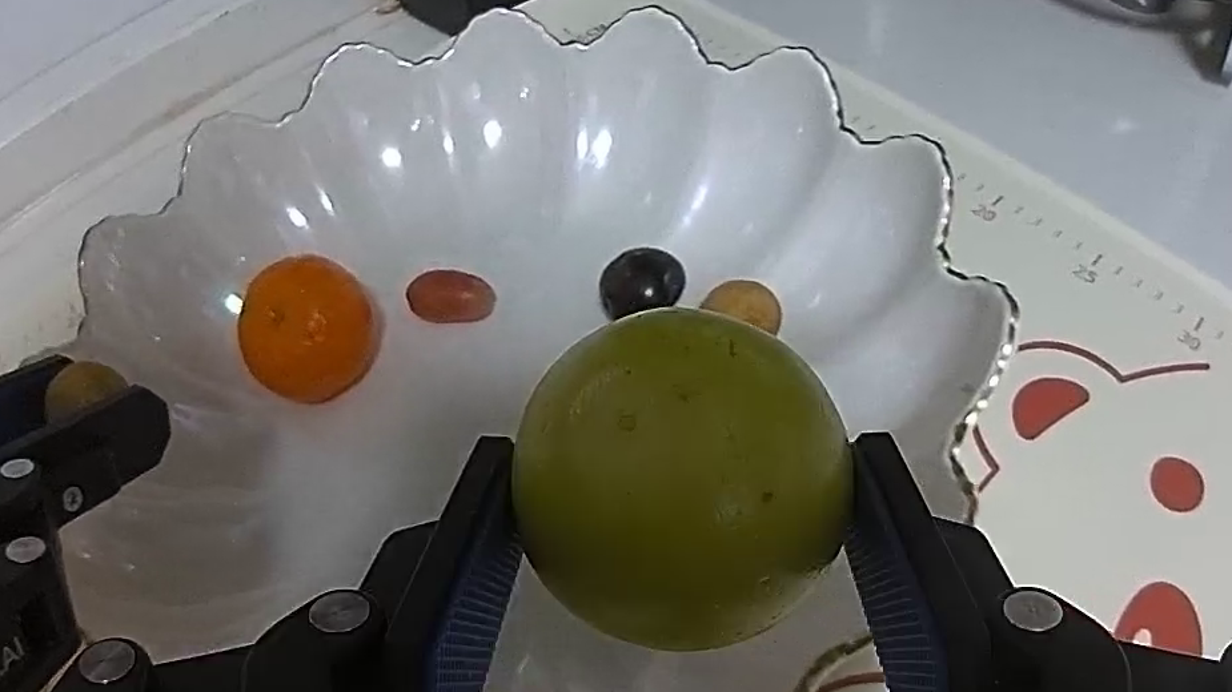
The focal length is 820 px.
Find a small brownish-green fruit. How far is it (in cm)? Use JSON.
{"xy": [85, 385], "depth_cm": 14.4}
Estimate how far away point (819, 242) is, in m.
0.263
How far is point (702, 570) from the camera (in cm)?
9.1
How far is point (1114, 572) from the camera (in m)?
0.203
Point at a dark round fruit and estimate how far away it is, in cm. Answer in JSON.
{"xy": [641, 278], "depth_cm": 26.1}
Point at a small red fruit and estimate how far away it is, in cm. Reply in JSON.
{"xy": [448, 296], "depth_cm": 27.1}
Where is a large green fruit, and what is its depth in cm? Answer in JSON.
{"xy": [681, 478], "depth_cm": 9.2}
